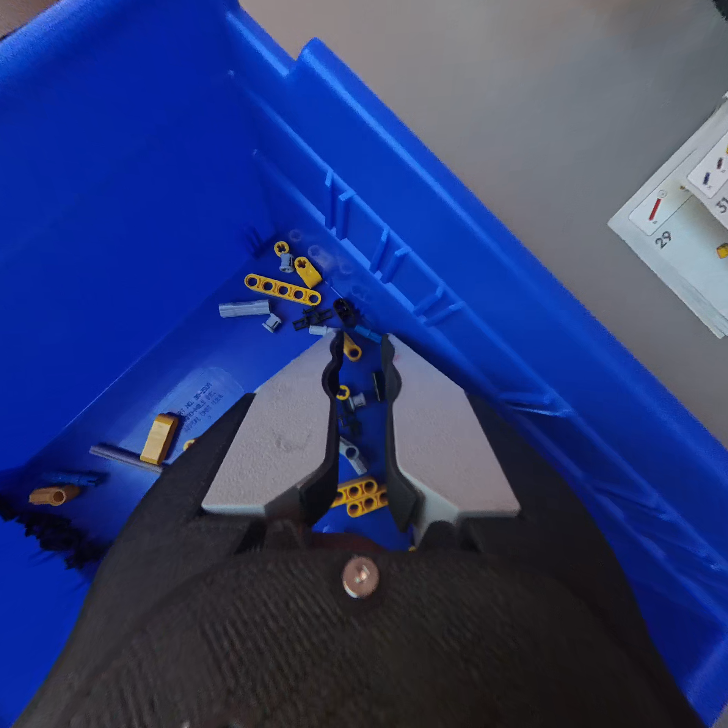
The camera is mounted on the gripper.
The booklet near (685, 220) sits 7 inches from the camera.
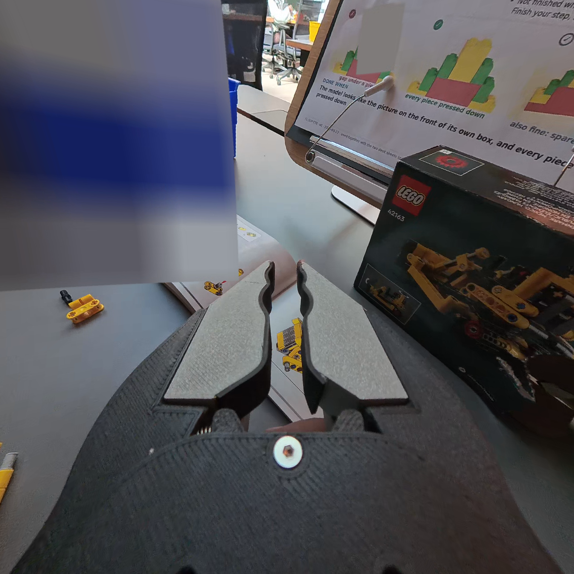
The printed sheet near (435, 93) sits 8 inches from the camera.
